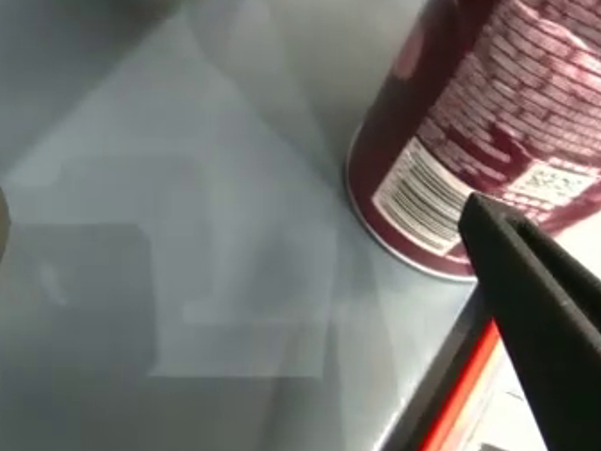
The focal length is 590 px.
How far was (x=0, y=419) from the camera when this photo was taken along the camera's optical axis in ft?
0.444

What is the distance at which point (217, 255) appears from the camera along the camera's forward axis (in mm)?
164

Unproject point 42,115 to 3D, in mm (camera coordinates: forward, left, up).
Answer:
(174, 81, 35)

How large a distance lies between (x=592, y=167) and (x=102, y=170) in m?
0.123

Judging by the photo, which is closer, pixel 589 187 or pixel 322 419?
pixel 589 187

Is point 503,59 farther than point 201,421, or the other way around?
point 201,421

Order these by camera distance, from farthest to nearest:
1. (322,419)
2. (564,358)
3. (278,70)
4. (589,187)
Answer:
(278,70) → (322,419) → (589,187) → (564,358)

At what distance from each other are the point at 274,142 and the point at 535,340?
101 mm

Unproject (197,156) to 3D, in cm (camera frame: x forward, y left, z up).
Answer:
(17.6, 3.2, 2.1)

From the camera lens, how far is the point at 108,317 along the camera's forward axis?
0.496 ft

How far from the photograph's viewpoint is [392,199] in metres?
0.162

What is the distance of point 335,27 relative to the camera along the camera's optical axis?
0.206m

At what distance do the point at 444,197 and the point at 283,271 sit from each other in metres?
0.047

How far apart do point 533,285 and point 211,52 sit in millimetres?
130

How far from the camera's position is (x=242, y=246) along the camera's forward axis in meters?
0.167

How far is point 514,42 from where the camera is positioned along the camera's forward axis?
0.352 ft

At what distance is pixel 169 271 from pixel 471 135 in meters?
0.083

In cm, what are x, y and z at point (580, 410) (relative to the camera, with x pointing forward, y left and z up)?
(9.5, -4.1, -2.8)

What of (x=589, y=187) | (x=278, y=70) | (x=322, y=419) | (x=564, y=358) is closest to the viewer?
(x=564, y=358)

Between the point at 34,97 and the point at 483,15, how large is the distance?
0.134 m

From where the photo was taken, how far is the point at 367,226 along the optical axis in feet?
0.580

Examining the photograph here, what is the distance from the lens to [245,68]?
193 millimetres

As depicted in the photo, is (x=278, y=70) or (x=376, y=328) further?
(x=278, y=70)
